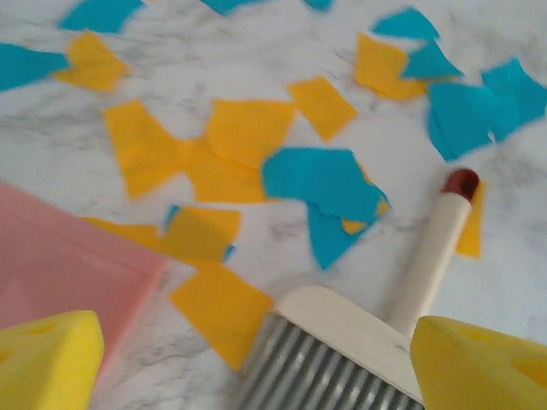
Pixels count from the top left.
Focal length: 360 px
Q1. In the image, which direction should the pink dustpan be nudged to increase its distance from the handle, right or left?
A1. Left.

Q2. To shift the view from the handle toward the pink dustpan, should the camera pan right or left?
A2. Left.

